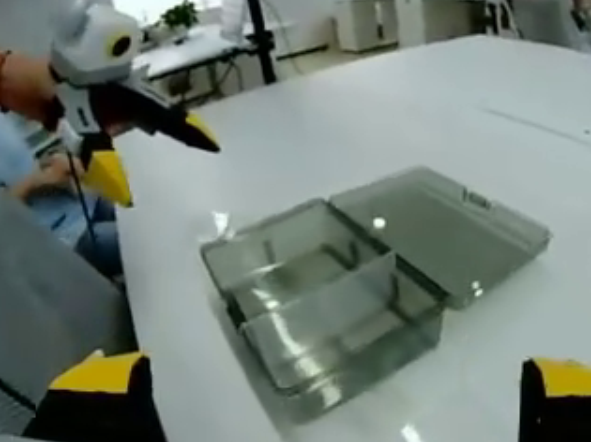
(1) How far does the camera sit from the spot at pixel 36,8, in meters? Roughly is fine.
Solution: 3.59
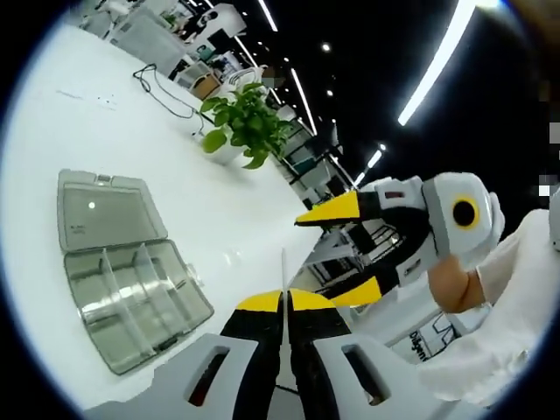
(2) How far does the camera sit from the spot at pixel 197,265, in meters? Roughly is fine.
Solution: 0.28
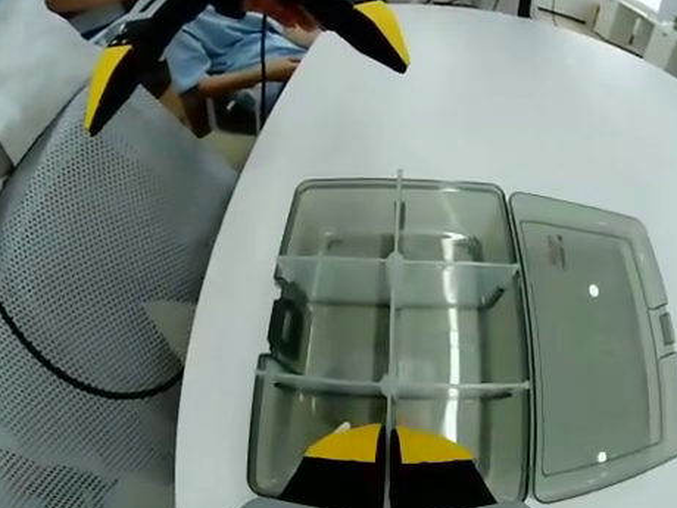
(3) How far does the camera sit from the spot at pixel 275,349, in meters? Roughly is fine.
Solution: 0.13
